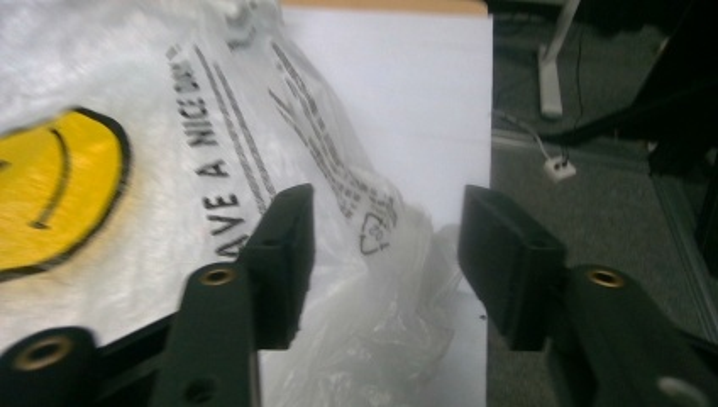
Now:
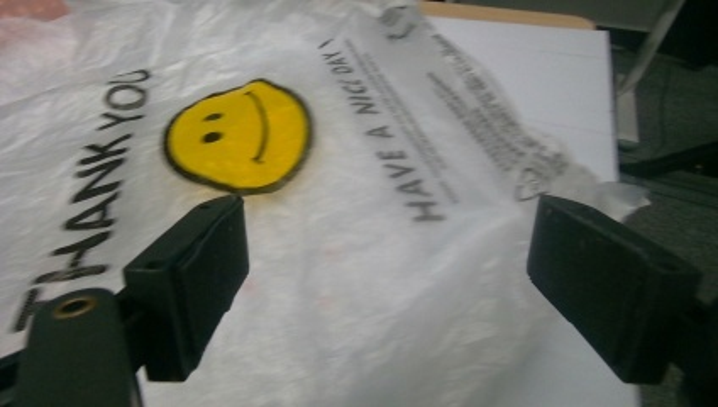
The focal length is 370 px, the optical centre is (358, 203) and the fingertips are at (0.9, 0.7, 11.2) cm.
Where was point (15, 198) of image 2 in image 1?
out of view
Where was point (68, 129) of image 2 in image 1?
out of view
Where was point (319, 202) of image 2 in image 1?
[114, 278]
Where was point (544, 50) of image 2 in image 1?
[424, 45]
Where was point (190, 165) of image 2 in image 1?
out of view
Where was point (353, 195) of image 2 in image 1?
[160, 264]
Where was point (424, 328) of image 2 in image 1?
out of view
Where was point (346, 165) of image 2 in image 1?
[161, 219]
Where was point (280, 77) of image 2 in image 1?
[103, 102]
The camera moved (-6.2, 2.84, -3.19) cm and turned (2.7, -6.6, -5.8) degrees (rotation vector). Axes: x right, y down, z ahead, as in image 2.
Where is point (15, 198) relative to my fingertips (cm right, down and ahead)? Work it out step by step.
In image 1: out of view, so can't triangulate
Estimated depth ≈ 20.5 cm
Right of the camera ≈ -19.2 cm
Down from the camera ≈ -0.3 cm
From the fingertips = (right, down, depth) − fingertips = (-19.2, -0.3, 20.5) − (0.9, 0.7, 11.2) = (-20.1, -1.0, 9.3) cm
Between the fingers? no
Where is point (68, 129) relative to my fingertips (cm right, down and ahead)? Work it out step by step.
In image 1: out of view, so can't triangulate
Estimated depth ≈ 24.9 cm
Right of the camera ≈ -19.8 cm
Down from the camera ≈ -5.0 cm
From the fingertips = (right, down, depth) − fingertips = (-19.8, -5.0, 24.9) − (0.9, 0.7, 11.2) = (-20.7, -5.7, 13.7) cm
Between the fingers? no
